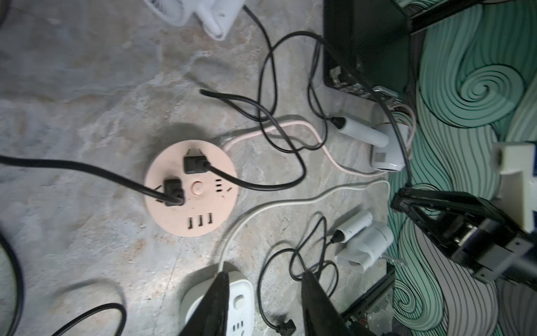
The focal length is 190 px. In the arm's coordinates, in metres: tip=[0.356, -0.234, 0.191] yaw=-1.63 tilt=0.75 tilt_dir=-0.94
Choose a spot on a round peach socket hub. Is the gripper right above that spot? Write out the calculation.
Round peach socket hub: pixel (191, 219)
Spot straight below the gripper: (188, 215)
Gap right in the picture ≈ 0.003 m
Gap up in the picture ≈ -0.005 m
Picture right, in the arm's axes = (cos(yaw), sin(yaw)) = (cos(-1.63), sin(-1.63)) = (-0.059, -0.998)
Picture up, in the arm's axes = (-sin(yaw), cos(yaw)) = (0.998, -0.059)
Move = gap right · picture right + gap up · picture up = 0.003 · (-0.059, -0.998) + (-0.005) · (0.998, -0.059) = (-0.005, -0.003) m
New position = tip + move = (0.356, -0.234) + (-0.005, -0.003) = (0.351, -0.237) m
Distance to move = √((-0.005)² + (-0.003)²) = 0.006 m
Lined up (within 0.02 m)? 0.006 < 0.02, so yes
